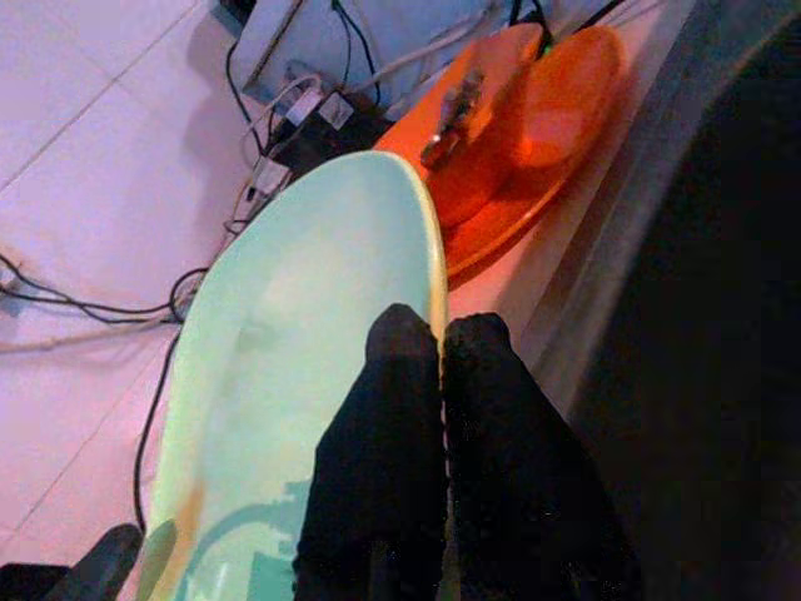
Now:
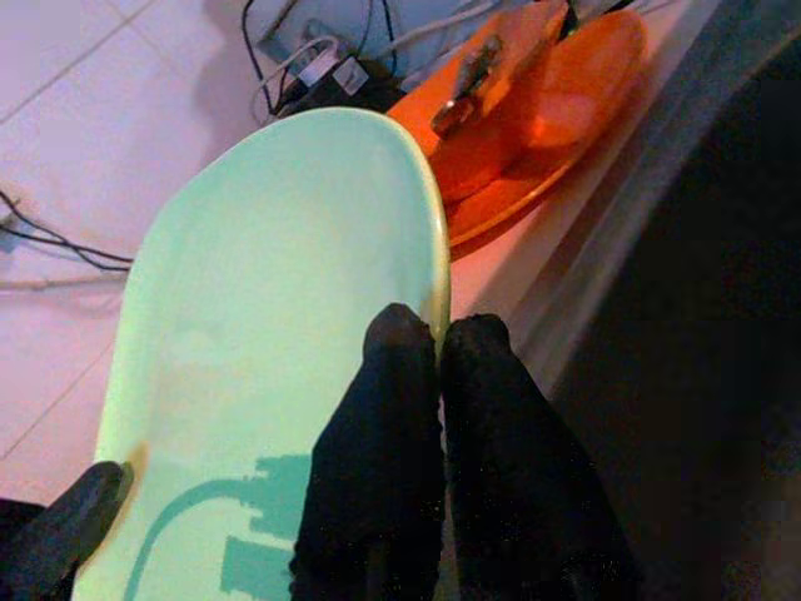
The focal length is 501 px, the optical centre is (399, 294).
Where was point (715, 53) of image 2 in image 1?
[692, 58]
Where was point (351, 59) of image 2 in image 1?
[335, 94]
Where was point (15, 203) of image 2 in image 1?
[18, 267]
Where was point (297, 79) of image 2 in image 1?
[284, 119]
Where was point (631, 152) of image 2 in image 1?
[621, 164]
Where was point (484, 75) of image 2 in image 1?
[467, 108]
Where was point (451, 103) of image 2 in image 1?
[437, 137]
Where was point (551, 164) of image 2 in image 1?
[543, 182]
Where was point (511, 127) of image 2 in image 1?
[498, 151]
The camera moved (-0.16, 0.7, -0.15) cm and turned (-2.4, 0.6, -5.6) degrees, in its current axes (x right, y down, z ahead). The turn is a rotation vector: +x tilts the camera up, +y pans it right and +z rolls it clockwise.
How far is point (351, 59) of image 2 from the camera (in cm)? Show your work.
In image 1: (335, 94)
Lens distortion: small
Without the rotation = (335, 94) rotated by (2.4, -0.6, 5.6) degrees = (350, 63)
Disparity in y = 63 - 59 = 4 px, too small to triangulate
Depth ≈ 63.0 cm
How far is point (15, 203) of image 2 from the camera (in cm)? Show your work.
In image 1: (18, 267)
Lens distortion: small
Without the rotation = (18, 267) rotated by (2.4, -0.6, 5.6) degrees = (13, 208)
Disparity in y = 208 - 203 = 5 px, too small to triangulate
Depth ≈ 61.5 cm
